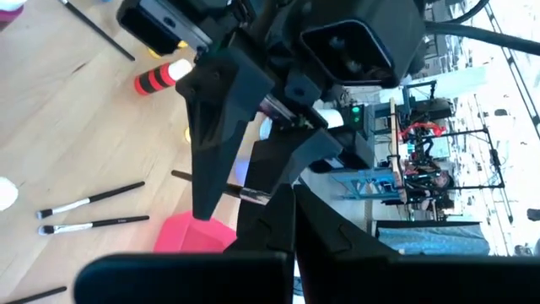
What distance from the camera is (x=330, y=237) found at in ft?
0.21

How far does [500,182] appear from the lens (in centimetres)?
348.2

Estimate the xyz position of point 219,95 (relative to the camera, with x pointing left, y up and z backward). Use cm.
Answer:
(2.7, 3.0, -14.9)

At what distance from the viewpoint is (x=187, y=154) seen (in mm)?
508

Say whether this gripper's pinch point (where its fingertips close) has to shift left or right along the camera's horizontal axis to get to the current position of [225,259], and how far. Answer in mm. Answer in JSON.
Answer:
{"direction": "left", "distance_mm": 16}

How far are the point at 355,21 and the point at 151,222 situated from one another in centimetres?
41.6

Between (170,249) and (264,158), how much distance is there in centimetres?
29.2

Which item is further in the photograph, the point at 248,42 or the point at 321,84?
the point at 321,84

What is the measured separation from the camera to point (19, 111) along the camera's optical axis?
30.6 cm

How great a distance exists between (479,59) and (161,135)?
4579 mm

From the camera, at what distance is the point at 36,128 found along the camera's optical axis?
31.7cm

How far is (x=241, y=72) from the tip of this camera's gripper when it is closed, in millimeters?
64

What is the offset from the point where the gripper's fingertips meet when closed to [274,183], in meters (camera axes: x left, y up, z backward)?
(0.007, -0.001, -0.048)

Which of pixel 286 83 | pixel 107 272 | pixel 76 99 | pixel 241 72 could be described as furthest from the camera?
pixel 76 99

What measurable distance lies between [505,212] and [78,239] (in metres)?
4.58

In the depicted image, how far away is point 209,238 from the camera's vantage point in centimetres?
52.9

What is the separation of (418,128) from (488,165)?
0.98 meters

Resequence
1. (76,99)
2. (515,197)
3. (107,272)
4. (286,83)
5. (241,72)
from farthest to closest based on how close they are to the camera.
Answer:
(515,197) → (76,99) → (286,83) → (241,72) → (107,272)

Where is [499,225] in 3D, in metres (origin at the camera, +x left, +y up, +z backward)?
(-2.975, -0.983, -3.508)

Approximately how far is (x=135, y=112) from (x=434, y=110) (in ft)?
13.70

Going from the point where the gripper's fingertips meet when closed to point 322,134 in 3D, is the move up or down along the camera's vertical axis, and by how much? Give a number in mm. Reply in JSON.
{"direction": "up", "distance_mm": 28}

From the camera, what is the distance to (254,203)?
6.05 inches

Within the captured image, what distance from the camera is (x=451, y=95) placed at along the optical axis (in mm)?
3772

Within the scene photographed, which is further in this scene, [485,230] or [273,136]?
[485,230]

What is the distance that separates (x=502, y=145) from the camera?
3479 millimetres

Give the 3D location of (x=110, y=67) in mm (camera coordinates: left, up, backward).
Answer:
(234, 120, -400)

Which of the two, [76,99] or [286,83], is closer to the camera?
[286,83]
